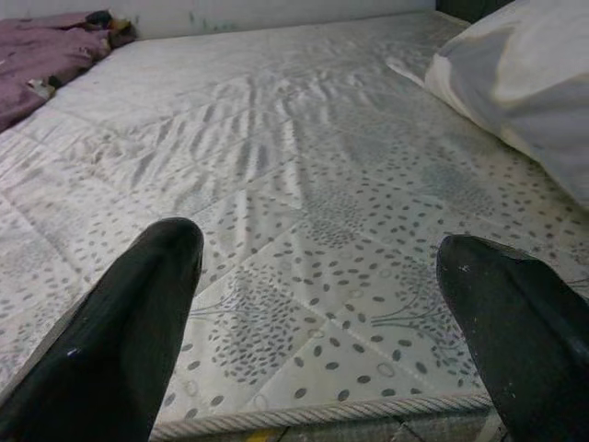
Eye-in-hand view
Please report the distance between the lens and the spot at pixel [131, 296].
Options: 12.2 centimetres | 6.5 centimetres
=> 6.5 centimetres
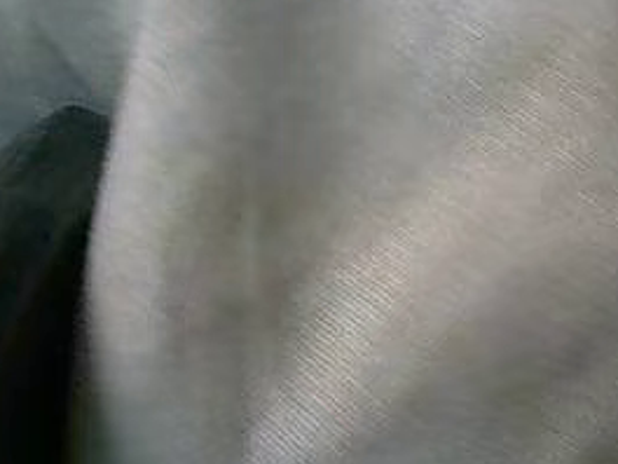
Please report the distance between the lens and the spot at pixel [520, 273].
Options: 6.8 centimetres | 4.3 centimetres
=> 6.8 centimetres
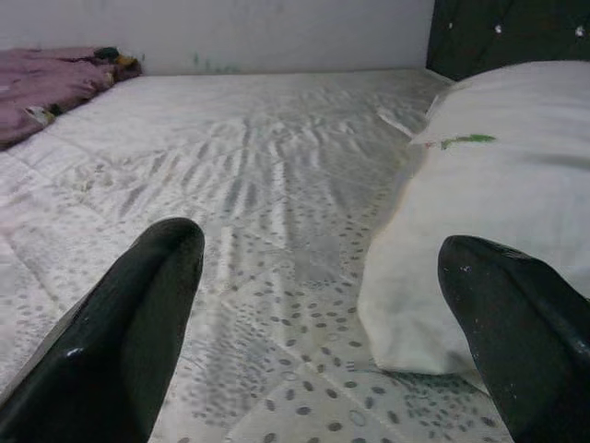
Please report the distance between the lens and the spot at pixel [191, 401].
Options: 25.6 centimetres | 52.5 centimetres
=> 25.6 centimetres
